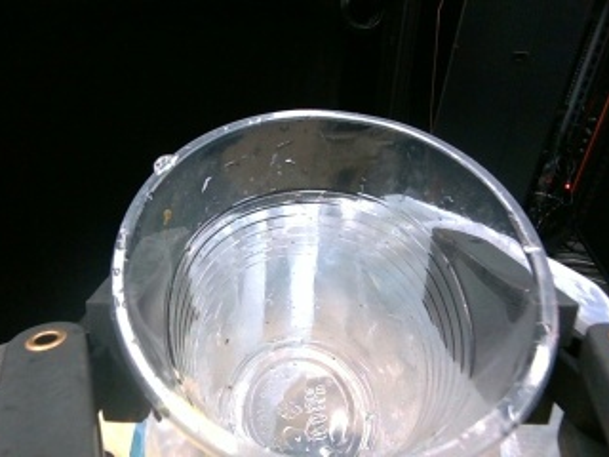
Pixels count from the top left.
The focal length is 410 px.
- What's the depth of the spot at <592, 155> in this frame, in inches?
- It's 71.7 in away.
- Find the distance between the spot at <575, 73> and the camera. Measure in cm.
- The camera is 169.5 cm from the spot at <575, 73>.
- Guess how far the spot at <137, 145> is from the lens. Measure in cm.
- Maybe 103.0 cm.
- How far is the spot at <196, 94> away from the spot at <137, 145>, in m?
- 0.205 m
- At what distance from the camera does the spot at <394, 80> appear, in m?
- The depth is 1.386 m.
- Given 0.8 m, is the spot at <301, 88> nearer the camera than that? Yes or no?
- no
